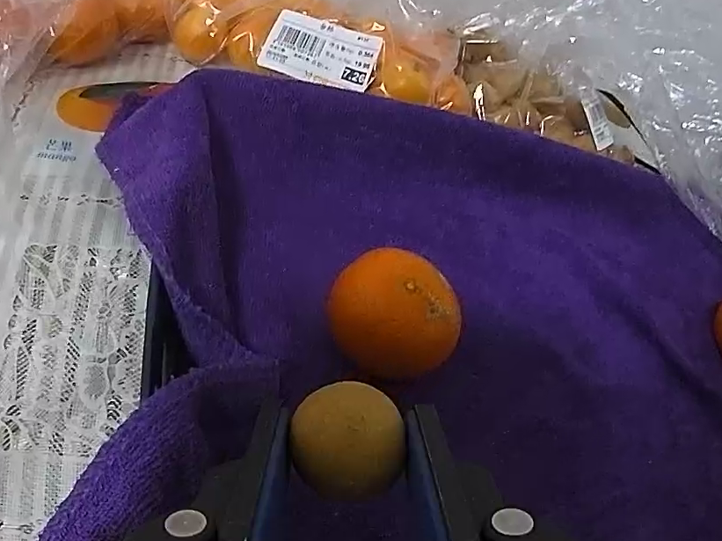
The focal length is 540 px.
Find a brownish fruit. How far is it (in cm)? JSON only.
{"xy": [346, 438], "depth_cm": 10.4}
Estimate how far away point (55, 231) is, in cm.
17.2
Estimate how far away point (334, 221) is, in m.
0.210
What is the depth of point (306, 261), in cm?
19.3
